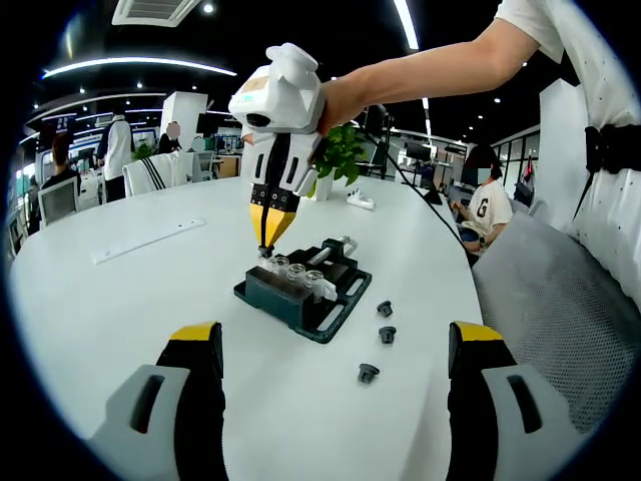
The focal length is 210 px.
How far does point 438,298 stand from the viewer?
28.1cm

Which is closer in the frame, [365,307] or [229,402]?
[229,402]

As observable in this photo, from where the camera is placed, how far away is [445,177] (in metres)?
4.267

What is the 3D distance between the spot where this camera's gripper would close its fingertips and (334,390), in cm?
7.6

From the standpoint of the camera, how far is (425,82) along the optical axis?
0.180 m

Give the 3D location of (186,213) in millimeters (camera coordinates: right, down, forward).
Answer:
(-404, -61, 491)

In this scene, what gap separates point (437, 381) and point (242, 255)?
1.090 ft

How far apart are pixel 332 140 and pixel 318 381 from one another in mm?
682

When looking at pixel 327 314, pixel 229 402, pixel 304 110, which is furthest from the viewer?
pixel 327 314

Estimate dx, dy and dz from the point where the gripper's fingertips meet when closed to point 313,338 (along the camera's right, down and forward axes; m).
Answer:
(-0.021, 0.044, 0.079)

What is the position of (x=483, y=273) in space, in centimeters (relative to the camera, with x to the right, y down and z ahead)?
(29.6, 7.3, 33.0)

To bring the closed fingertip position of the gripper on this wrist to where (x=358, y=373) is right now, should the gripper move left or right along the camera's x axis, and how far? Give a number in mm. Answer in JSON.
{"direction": "right", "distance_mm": 21}

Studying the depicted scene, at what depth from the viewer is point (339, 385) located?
0.148 m

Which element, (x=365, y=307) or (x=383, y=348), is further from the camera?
(x=365, y=307)

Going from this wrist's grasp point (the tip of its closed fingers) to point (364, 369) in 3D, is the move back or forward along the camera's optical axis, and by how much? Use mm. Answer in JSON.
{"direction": "forward", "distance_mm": 40}

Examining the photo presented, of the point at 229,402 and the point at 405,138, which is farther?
the point at 405,138

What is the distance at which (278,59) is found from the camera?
0.405 feet

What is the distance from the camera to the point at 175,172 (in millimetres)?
824

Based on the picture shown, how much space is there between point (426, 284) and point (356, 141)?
1.829ft

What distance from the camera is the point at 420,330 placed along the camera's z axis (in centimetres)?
21.8

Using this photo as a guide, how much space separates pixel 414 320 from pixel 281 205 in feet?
0.675

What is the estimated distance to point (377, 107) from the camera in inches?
68.49

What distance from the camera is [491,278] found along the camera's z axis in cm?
30.0

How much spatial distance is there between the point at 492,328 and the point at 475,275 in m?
0.150

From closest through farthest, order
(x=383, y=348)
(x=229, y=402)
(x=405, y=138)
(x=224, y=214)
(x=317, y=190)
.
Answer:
(x=229, y=402) < (x=383, y=348) < (x=224, y=214) < (x=317, y=190) < (x=405, y=138)

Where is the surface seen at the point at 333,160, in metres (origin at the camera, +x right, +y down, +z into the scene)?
(0.006, -0.250, 0.679)

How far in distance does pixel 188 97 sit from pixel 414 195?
606.7 cm
